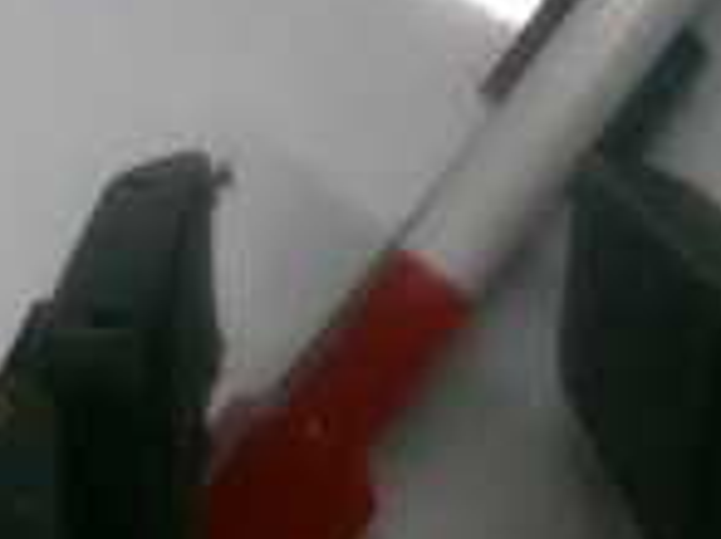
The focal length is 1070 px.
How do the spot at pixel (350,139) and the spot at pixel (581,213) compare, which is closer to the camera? The spot at pixel (581,213)
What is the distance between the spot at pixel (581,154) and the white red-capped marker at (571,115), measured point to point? 0.4 cm
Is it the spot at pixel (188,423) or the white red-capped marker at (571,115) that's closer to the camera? The spot at pixel (188,423)
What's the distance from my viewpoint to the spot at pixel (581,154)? 11.2 cm
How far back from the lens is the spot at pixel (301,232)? 12.1 cm
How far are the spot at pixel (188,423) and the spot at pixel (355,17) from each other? 6.2 cm
